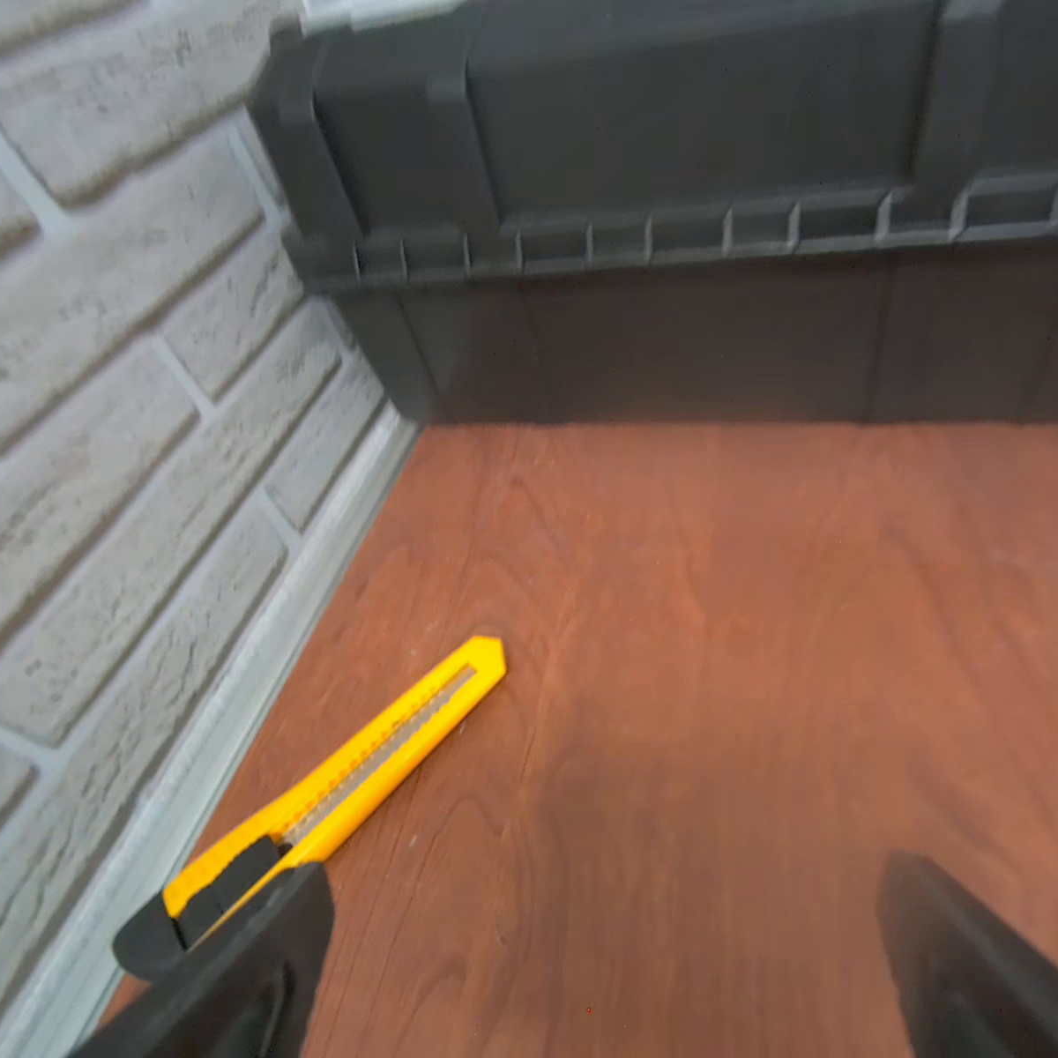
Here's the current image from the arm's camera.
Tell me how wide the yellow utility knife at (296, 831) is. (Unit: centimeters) 3.0 cm
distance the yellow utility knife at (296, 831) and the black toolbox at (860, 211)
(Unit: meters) 0.317 m
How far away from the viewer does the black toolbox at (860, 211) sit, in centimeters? 23.2 cm
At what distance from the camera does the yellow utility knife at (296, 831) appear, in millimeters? 232 mm
